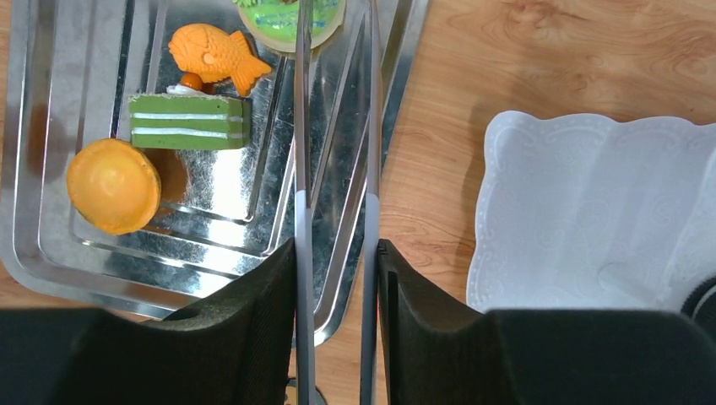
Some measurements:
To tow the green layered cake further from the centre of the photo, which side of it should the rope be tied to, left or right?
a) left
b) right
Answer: a)
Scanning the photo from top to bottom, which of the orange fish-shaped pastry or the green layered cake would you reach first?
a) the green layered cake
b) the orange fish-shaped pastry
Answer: b)
